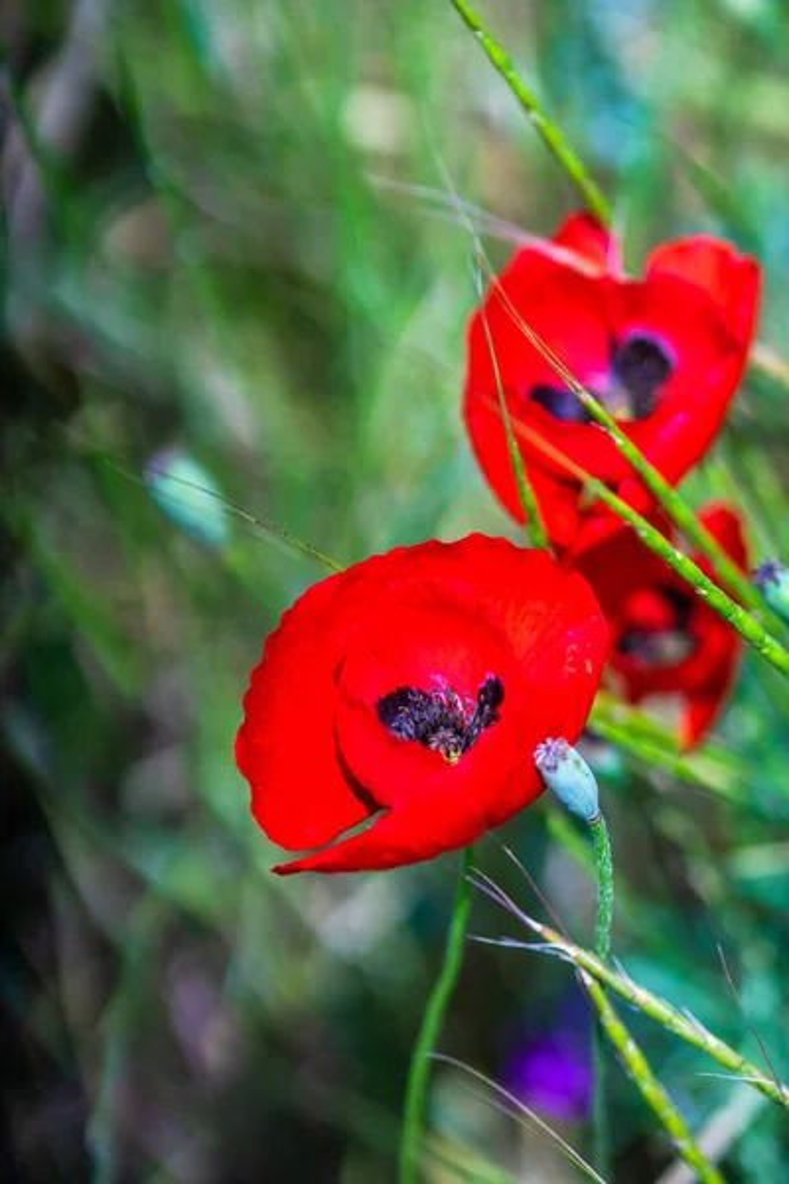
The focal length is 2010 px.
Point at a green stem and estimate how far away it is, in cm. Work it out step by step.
Location: (602, 952)
Opposite edges: (602, 817), (602, 1173)
Apparent size = 1173 - 817 = 356 px
True size ~ 4.9 cm
Depth = focal length * true size / apparent size = 2010 * 4.9 / 356 = 27.7 cm
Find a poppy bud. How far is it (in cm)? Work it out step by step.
Location: (188, 496)
Opposite edges: (156, 454), (223, 545)
Apparent size = sqrt((223 - 156)**2 + (545 - 454)**2) = 113 px
True size ~ 2.1 cm
Depth = focal length * true size / apparent size = 2010 * 2.1 / 113 = 37.4 cm
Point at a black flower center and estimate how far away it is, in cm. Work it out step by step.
Location: (618, 385)
Opposite edges: (547, 411), (671, 362)
Apparent size = sqrt((671 - 547)**2 + (411 - 362)**2) = 133 px
True size ~ 2.4 cm
Depth = focal length * true size / apparent size = 2010 * 2.4 / 133 = 36.3 cm
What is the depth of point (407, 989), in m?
0.51
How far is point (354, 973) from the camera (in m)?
0.52
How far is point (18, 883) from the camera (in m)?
0.52
